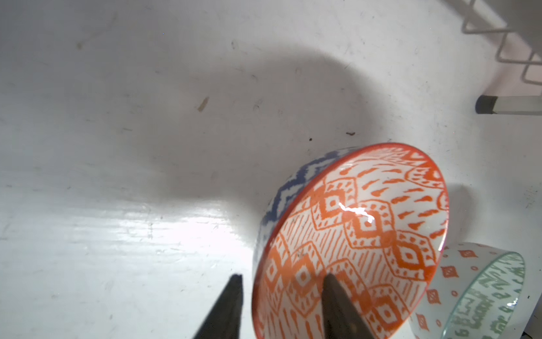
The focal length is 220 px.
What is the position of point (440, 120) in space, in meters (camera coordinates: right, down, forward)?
(0.145, -0.039, 0.178)

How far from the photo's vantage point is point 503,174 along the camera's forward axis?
242 millimetres

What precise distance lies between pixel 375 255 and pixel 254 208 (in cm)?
8.9

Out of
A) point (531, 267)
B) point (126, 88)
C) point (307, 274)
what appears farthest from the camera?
point (531, 267)

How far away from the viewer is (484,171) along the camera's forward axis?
226mm

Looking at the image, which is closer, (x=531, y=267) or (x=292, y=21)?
(x=292, y=21)

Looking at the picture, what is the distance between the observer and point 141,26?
0.313ft

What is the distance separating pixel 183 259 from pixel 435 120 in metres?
0.21

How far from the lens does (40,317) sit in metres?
0.12

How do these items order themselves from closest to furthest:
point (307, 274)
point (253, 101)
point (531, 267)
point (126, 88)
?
1. point (126, 88)
2. point (253, 101)
3. point (307, 274)
4. point (531, 267)

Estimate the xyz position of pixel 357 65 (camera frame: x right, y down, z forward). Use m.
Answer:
(0.055, -0.062, 0.135)

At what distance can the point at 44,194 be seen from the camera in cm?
10.2

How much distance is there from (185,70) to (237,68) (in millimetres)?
25

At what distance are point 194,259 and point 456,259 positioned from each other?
8.04 inches

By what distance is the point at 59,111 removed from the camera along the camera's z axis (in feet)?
0.31

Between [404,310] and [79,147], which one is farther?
[404,310]

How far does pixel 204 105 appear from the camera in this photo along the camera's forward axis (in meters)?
0.11

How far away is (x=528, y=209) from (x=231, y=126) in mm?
430

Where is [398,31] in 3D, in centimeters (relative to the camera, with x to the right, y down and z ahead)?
(8.5, -8.6, 13.9)

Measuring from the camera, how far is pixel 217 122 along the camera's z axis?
118mm

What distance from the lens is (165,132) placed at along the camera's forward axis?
0.11 meters

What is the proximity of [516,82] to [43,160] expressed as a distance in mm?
367

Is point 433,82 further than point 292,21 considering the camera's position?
Yes
